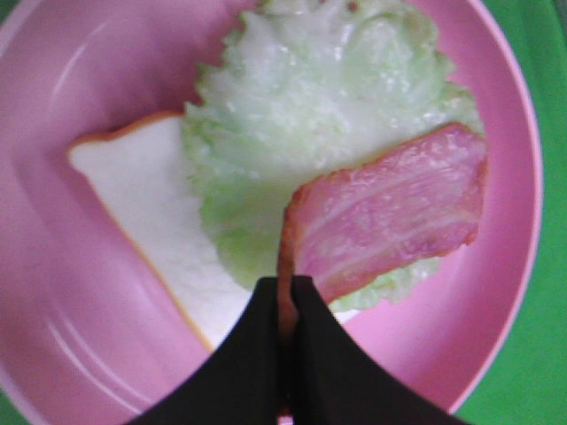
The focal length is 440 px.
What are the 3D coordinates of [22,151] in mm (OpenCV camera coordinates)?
(-76, -12, 129)

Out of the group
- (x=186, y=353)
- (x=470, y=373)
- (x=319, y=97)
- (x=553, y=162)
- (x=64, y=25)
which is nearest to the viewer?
(x=64, y=25)

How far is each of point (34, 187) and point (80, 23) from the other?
51 mm

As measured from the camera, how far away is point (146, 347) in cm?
16.2

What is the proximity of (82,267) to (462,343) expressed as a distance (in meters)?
0.159

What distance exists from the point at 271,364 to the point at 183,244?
7.1 cm

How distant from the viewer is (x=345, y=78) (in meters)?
0.147

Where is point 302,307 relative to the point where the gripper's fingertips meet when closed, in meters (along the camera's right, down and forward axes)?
(0.005, -0.006, -0.023)

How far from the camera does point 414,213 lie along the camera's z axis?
147 mm

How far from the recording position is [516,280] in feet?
0.620

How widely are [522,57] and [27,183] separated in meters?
0.215

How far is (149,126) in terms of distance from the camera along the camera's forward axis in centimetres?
13.3

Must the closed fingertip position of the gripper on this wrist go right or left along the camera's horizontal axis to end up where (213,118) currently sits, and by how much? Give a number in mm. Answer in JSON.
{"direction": "left", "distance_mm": 21}

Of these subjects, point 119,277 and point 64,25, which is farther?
point 119,277

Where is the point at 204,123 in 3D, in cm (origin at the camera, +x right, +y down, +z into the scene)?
(-2.4, -2.1, 13.4)

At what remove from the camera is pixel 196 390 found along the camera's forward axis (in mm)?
68

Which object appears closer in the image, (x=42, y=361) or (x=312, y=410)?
(x=312, y=410)

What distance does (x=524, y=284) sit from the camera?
7.41 inches

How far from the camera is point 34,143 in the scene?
13.2 cm

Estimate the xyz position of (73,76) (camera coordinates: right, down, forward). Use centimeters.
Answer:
(-6.3, -3.6, 13.5)

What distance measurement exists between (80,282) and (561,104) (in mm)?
235

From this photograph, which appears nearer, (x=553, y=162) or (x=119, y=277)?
(x=119, y=277)

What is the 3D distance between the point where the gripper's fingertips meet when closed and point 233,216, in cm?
3.4

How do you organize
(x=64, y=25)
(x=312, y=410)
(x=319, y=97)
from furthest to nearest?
(x=319, y=97) → (x=64, y=25) → (x=312, y=410)

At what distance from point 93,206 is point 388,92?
0.354 feet

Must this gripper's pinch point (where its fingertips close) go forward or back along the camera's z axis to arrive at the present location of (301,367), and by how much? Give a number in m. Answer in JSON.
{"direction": "back", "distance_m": 0.041}

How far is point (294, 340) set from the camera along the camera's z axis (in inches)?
3.66
